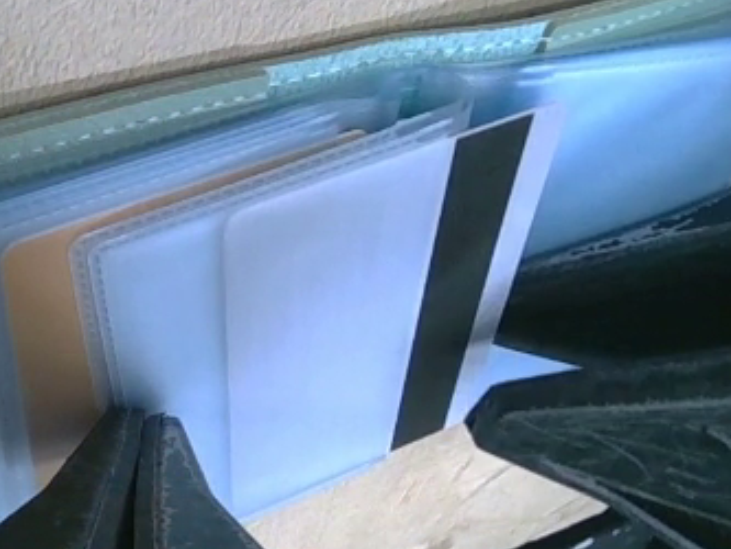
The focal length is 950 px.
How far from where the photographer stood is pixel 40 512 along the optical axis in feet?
0.31

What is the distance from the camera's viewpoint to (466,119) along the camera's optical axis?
14.0cm

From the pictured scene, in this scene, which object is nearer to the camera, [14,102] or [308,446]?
[14,102]

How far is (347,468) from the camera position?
0.627 feet

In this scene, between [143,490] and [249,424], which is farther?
[249,424]

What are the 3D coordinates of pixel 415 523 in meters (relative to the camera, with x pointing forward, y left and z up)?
(0.268, -0.013, -0.069)

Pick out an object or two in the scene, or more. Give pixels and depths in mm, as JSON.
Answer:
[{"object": "whitish credit card", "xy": [341, 321], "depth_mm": 153}, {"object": "tan card", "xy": [40, 321], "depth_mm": 119}]

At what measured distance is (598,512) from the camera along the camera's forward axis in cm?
35.4

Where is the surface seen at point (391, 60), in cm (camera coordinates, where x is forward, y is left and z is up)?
(13.3, -0.3, 3.0)

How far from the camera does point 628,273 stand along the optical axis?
17.5 centimetres

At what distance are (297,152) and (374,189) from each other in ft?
0.04

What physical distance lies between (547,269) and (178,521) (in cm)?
10.0

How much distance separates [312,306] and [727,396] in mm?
65

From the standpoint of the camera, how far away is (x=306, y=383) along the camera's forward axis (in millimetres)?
160

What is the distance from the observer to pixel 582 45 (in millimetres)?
151

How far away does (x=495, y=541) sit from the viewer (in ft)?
1.02

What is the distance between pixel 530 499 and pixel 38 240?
0.22 meters

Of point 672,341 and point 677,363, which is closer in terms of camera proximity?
point 677,363
